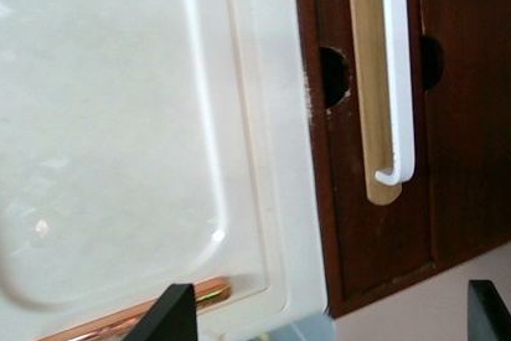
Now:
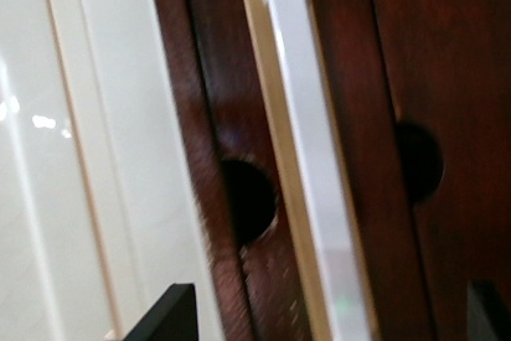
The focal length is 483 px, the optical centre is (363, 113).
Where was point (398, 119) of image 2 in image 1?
[423, 34]
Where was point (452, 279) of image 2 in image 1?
[441, 138]
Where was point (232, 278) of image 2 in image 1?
[321, 129]
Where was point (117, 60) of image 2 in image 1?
out of view
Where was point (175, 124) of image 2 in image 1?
[294, 19]
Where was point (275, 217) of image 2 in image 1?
[349, 90]
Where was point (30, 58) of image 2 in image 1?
out of view
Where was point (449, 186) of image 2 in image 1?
[446, 79]
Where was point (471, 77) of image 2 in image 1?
[464, 10]
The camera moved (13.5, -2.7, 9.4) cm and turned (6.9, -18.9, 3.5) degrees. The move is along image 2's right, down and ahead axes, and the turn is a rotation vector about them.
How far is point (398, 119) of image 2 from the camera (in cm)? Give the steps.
Same point in image 1: (423, 34)
Lens distortion: small
Corrected for the turn = (423, 34) rotated by (-6.9, 18.9, -3.5) degrees = (593, 79)
Parallax in x = 593 - 398 = 195 px
Pixels from centre = 593 - 363 = 230 px
Depth = (focal length · move right - pixels from centre · move ahead) / parallax = (483 · 13.5 - 230 · 9.4) / 195 = (6520.5 - 2162) / 195 = 4358.5 / 195 = 22.4 cm
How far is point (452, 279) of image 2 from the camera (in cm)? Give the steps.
Same point in image 1: (441, 138)
Lens distortion: small
Corrected for the turn = (441, 138) rotated by (-6.9, 18.9, -3.5) degrees = (627, 193)
Parallax in x = 627 - 452 = 175 px
Pixels from centre = 627 - 363 = 264 px
Depth = (focal length · move right - pixels from centre · move ahead) / parallax = (483 · 13.5 - 264 · 9.4) / 175 = (6520.5 - 2481.6) / 175 = 4038.9 / 175 = 23.1 cm
